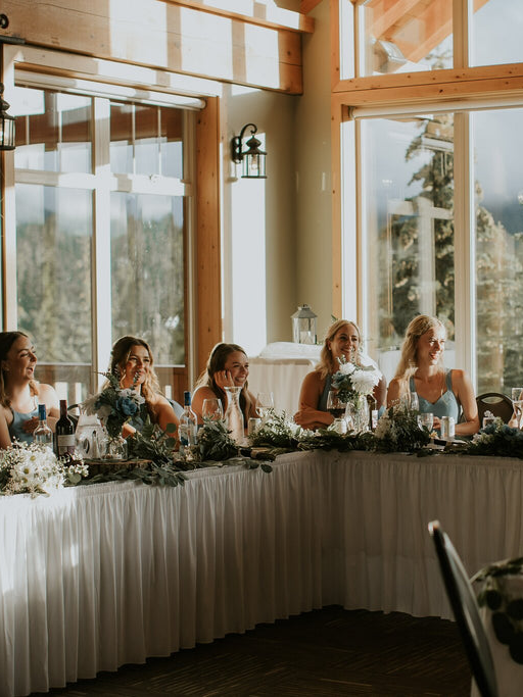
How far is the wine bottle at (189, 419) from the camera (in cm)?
532.8
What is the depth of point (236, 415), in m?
5.91
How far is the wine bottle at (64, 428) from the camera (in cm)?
468.0
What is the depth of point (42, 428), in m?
4.66
